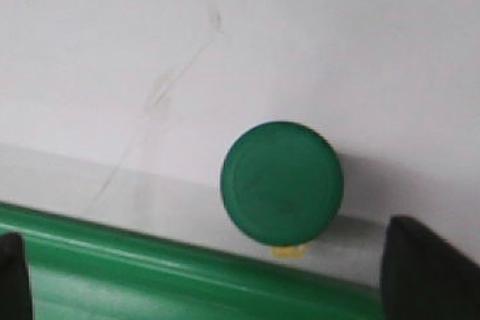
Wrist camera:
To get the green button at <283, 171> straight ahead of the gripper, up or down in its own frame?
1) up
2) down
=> 2
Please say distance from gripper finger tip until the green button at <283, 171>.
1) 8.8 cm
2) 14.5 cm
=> 1
